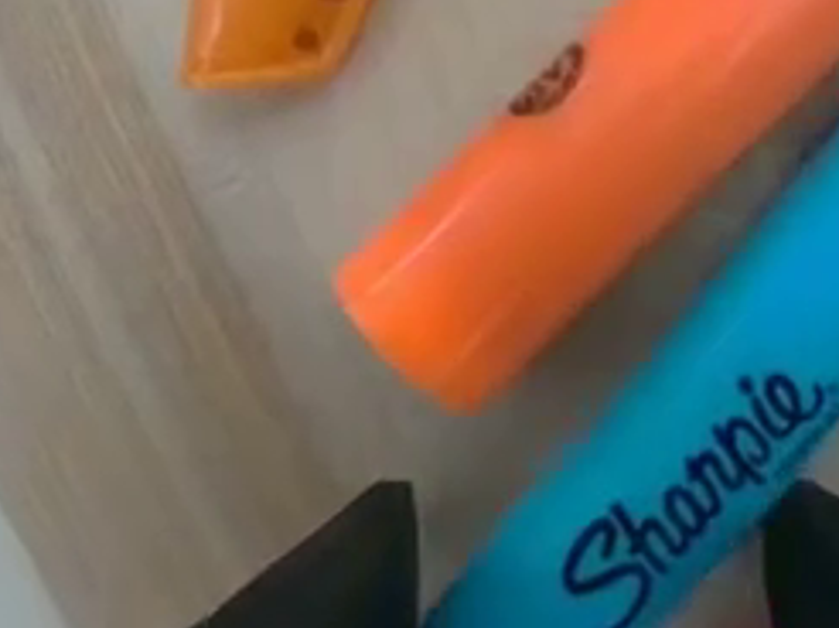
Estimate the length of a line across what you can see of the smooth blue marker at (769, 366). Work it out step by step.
Real span ≈ 1.5 cm
Opposite edges: (700, 302), (833, 425)
Apparent span = sqrt((833 - 700)^2 + (425 - 302)^2) = 181 px
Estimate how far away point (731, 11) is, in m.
0.089
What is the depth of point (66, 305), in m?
0.115
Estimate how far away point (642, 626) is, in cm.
9.8
